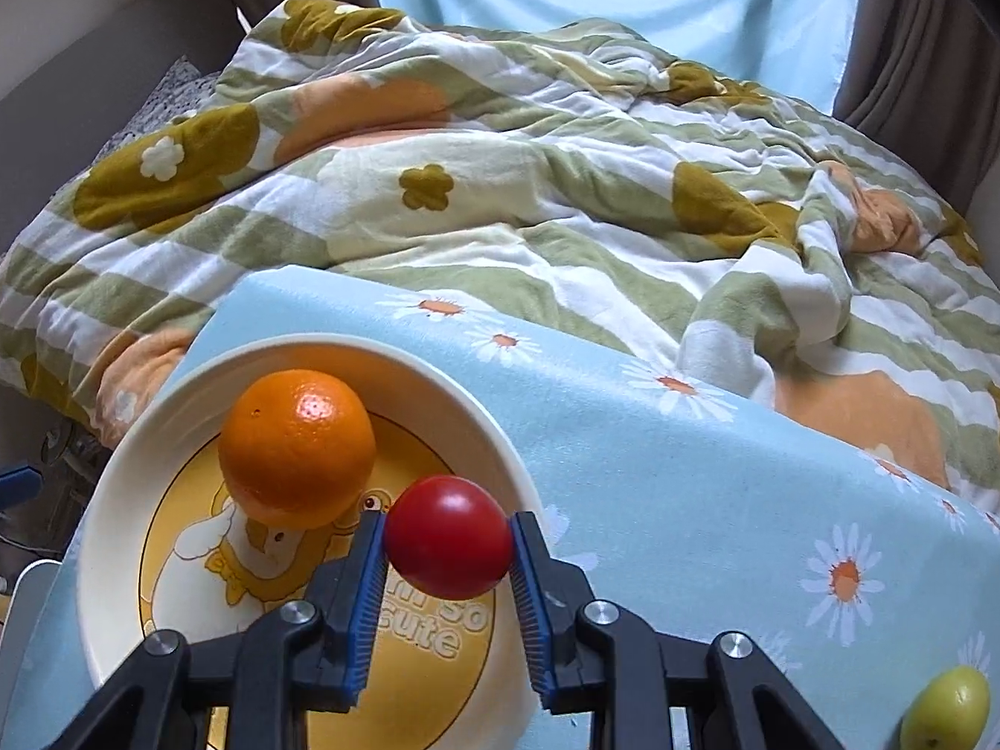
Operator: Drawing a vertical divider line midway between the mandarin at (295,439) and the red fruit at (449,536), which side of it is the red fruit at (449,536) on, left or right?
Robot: right
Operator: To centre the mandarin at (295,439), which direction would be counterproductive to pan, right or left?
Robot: right
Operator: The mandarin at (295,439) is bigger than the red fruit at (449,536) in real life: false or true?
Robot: true
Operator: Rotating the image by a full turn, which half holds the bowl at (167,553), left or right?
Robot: left
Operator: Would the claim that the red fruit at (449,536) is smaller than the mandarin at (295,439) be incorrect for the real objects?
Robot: no
